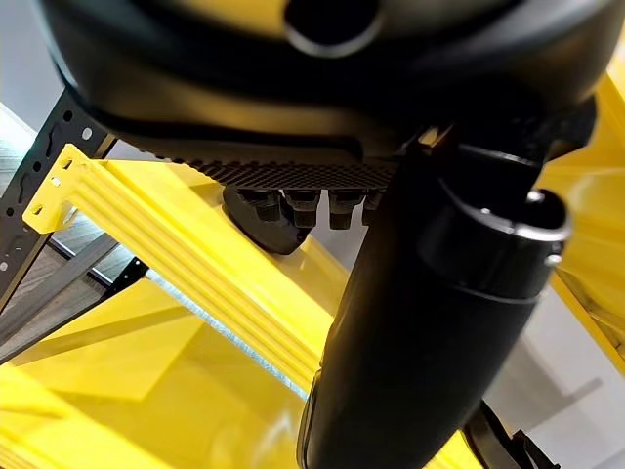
[request] By how much does the camera's distance to the spot at (x=93, y=370) exceed its distance to the spot at (x=419, y=244)? Tell me briefly.
[reply] Approximately 46.5 cm.
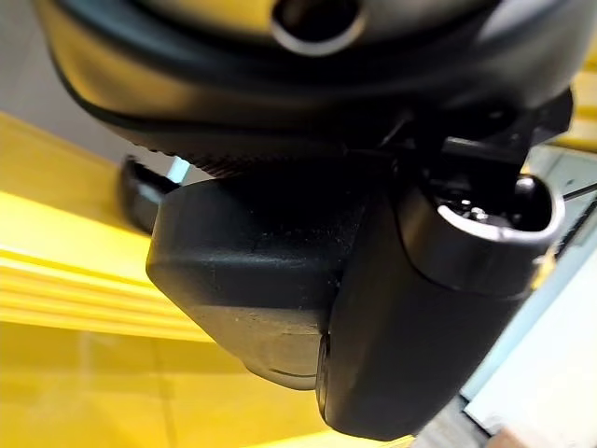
[request] By how much does the camera's distance to the spot at (x=66, y=264) exceed its distance to the spot at (x=236, y=301)? Tell me briefly.
[reply] Approximately 12.1 cm.
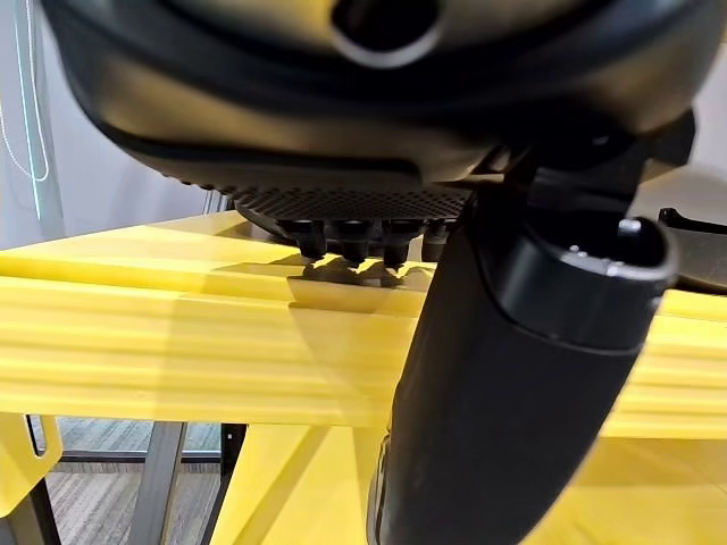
[request] By how much does the camera's distance to the spot at (x=42, y=329) exceed its distance to the spot at (x=599, y=200)? Tell me briefly.
[reply] Approximately 5.6 cm.
